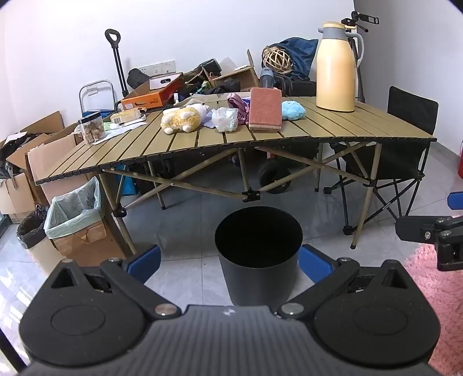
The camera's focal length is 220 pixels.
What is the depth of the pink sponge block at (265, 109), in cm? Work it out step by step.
Actual span ≈ 6.9 cm
Opposite edges: (249, 109), (281, 110)
Apparent span = √((281 − 249)² + (110 − 109)²) = 32 px
Depth = focal length × actual span / apparent span = 220 × 6.9 / 32 = 47.4 cm
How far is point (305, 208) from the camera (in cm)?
99.1
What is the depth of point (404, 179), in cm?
66.2
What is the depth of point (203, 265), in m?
0.776
